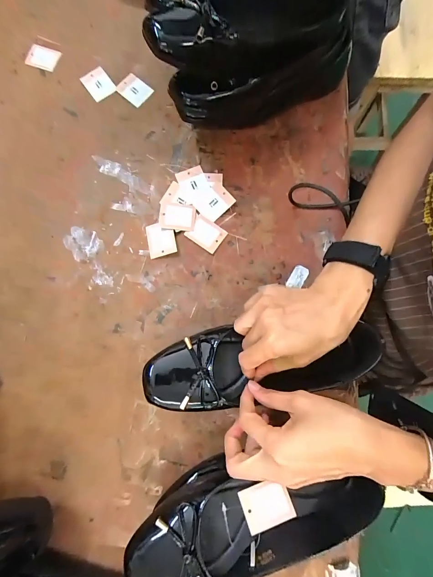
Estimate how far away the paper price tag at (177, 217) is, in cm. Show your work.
Edges: (159, 218), (195, 218)
Actual size ≈ 5.0 cm
Size in the image = 195 - 159 = 36 px
Focal length ≈ 280 px
Depth = focal length · actual size / size in the image = 280 · 5.0 / 36 = 38.9 cm
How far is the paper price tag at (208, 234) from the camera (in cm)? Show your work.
Edges: (196, 214), (226, 236)
Actual size ≈ 5.2 cm
Size in the image = √((226 - 196)² + (236 - 214)²) = 37 px
Depth = focal length · actual size / size in the image = 280 · 5.2 / 37 = 39.4 cm
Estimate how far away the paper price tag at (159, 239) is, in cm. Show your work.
Edges: (157, 222), (164, 256)
Actual size ≈ 4.8 cm
Size in the image = √((164 - 157)² + (256 - 222)²) = 35 px
Depth = focal length · actual size / size in the image = 280 · 4.8 / 35 = 38.4 cm
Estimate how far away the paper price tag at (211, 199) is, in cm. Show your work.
Edges: (199, 213), (225, 189)
Actual size ≈ 5.1 cm
Size in the image = √((225 - 199)² + (213 - 189)²) = 35 px
Depth = focal length · actual size / size in the image = 280 · 5.1 / 35 = 40.8 cm
